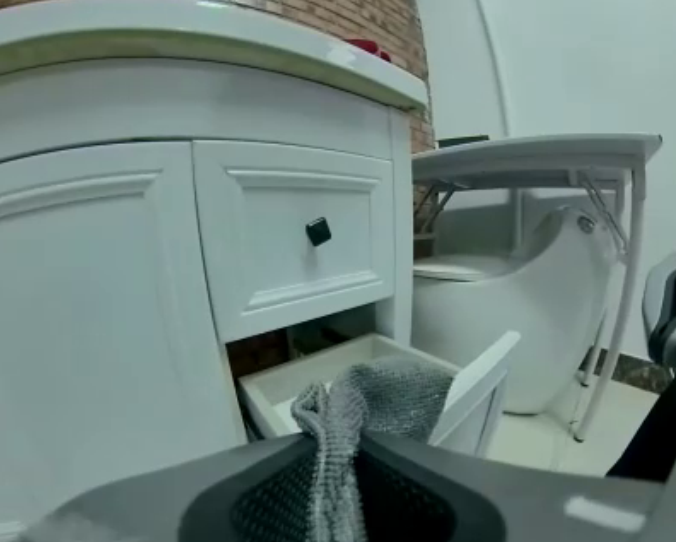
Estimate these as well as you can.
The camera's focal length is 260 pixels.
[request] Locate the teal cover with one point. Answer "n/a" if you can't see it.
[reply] n/a
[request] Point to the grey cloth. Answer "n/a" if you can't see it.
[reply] (343,445)
